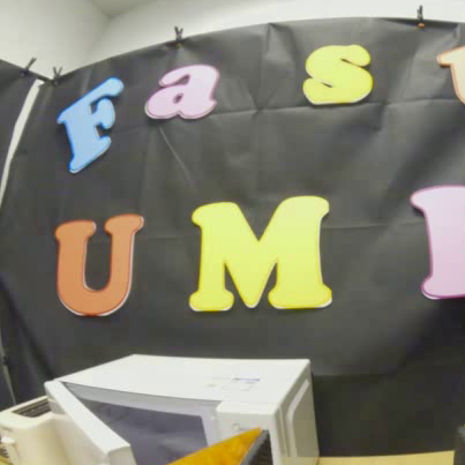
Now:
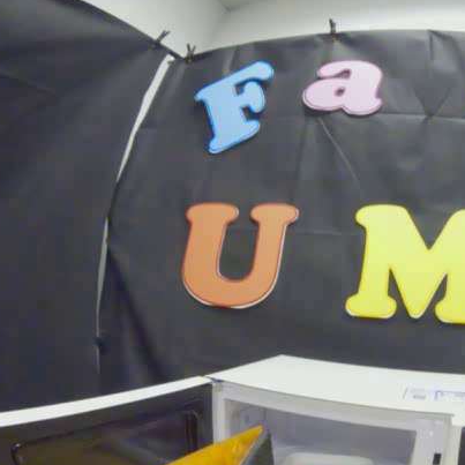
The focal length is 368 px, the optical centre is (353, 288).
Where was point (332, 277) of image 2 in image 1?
[177, 277]
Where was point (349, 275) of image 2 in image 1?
[190, 273]
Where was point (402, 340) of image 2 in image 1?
[245, 330]
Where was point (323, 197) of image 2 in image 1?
[164, 202]
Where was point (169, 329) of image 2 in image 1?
[55, 342]
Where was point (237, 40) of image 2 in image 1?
[100, 56]
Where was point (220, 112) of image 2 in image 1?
[78, 132]
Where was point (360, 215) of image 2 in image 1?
[195, 215]
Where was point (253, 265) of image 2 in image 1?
[110, 275]
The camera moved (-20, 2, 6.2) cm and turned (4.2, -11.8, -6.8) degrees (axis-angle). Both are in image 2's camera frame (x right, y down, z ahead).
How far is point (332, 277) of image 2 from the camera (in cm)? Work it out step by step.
Same point in image 1: (177, 277)
Lens distortion: too large to triangulate
Depth by eye ≈ 82.8 cm
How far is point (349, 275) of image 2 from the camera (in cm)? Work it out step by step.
Same point in image 1: (190, 273)
Lens distortion: too large to triangulate
Depth by eye ≈ 82.1 cm
